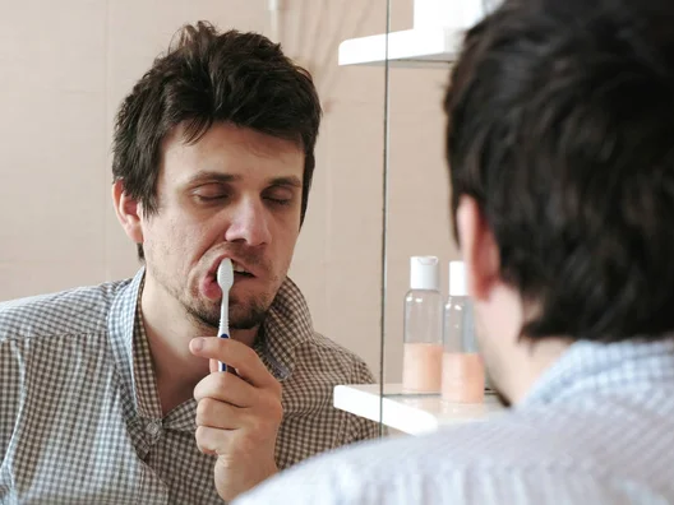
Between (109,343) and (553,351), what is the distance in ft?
2.80

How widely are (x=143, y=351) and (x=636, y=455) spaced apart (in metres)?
0.92

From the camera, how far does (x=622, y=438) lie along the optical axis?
1.30ft

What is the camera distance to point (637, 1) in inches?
17.5

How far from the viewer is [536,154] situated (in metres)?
0.46

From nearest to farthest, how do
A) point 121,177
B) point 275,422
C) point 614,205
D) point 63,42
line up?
point 614,205 < point 275,422 < point 121,177 < point 63,42

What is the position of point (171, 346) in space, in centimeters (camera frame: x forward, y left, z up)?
(128, 20, -11)

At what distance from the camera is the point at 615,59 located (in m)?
0.44

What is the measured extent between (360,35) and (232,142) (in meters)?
0.84

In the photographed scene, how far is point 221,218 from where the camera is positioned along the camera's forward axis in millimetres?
1225

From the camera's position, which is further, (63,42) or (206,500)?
(63,42)

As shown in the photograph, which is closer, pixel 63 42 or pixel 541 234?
pixel 541 234

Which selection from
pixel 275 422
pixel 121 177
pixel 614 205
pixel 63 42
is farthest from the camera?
pixel 63 42

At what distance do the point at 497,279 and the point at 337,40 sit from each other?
1.51 meters

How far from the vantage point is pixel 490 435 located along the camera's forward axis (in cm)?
41

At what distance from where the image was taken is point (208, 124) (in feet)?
4.05

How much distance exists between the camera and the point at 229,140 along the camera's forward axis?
4.01ft

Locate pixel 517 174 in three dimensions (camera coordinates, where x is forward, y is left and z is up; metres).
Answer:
(0.47, -0.08, 0.03)

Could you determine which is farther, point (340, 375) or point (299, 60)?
point (299, 60)

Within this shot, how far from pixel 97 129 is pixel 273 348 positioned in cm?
65

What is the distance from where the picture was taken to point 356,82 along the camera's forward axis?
6.51 feet

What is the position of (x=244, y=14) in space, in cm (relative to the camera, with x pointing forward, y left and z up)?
(188, 16, 41)

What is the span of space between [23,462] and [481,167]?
0.84 meters
